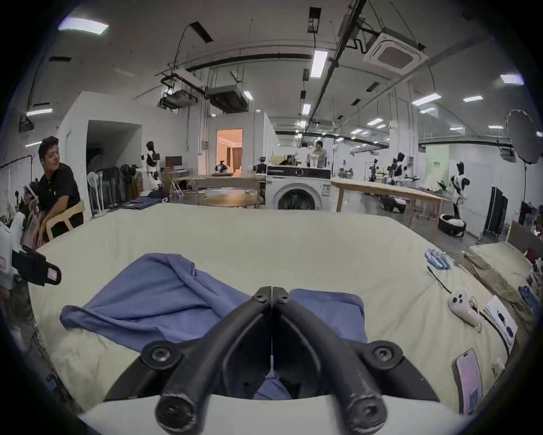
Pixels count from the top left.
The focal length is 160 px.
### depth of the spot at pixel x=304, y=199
The camera is 1.454 metres from the spot at pixel x=304, y=199.

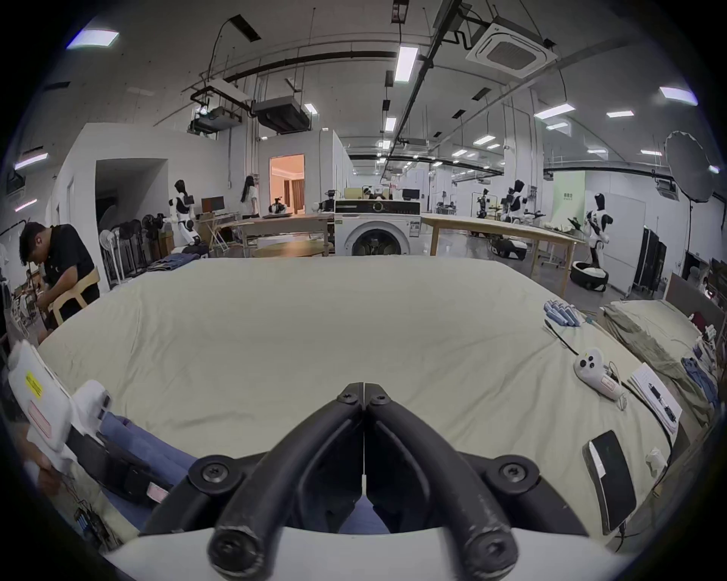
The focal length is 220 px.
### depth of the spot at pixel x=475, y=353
The camera is 0.350 metres from the spot at pixel x=475, y=353.

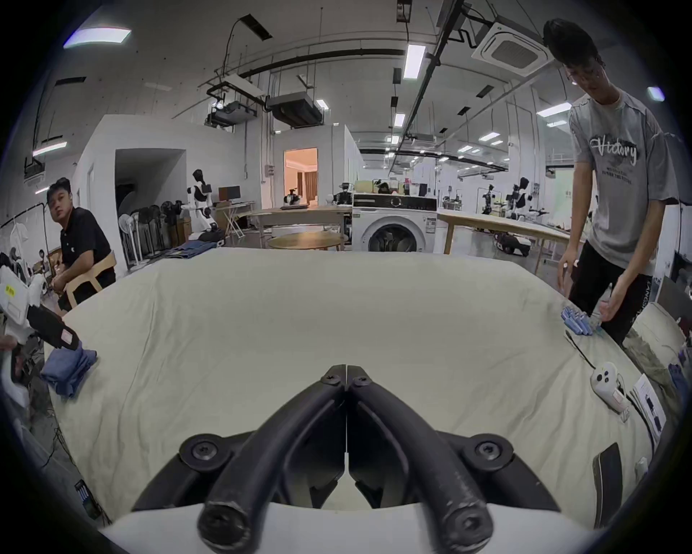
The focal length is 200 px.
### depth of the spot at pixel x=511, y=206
The camera is 3.552 metres from the spot at pixel x=511, y=206.

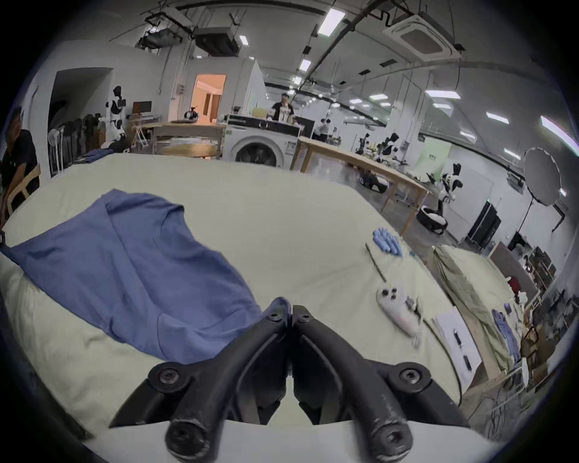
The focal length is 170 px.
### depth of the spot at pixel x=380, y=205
The camera is 3.040 metres from the spot at pixel x=380, y=205.

